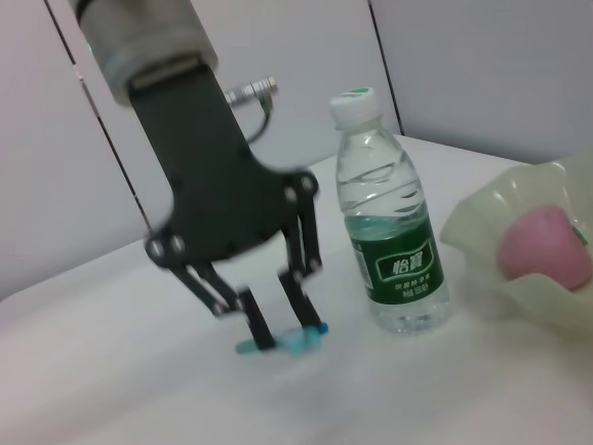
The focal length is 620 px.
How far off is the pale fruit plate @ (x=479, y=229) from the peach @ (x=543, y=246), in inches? About 2.4 in, straight-line.
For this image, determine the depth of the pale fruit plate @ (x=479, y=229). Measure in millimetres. Around 488 mm.
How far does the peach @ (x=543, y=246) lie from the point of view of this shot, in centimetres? The peach @ (x=543, y=246) sits about 43.4 cm away.
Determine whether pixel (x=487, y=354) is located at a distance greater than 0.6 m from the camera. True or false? False
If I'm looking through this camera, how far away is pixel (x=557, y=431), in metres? The camera is 0.340 m from pixel (x=557, y=431).
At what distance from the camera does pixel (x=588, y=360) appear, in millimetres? 382 mm, roughly.
